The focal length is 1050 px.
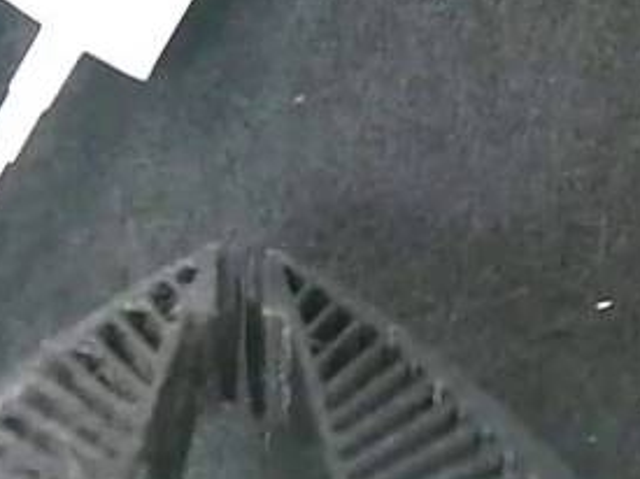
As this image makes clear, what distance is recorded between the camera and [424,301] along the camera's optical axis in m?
0.140

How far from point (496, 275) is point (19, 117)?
0.212 ft

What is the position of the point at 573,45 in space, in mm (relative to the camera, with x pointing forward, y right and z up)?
(140, 34, 26)

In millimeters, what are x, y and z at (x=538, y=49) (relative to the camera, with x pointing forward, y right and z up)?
(140, 29, 25)

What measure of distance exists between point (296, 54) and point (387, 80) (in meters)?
0.013

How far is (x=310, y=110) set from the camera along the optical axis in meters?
0.139

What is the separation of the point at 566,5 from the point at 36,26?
0.071 meters

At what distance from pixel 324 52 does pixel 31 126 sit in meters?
0.039

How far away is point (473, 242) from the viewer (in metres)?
0.140

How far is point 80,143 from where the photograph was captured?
13.9 centimetres

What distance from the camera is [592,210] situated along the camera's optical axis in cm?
14.0

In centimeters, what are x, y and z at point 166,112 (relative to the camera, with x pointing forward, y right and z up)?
(13.9, -2.0, 1.7)

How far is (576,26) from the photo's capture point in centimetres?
14.0

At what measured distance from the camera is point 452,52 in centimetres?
14.0

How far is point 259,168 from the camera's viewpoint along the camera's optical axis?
13.9cm

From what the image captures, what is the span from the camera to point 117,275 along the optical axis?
0.457 feet

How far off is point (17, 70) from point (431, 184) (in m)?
0.057
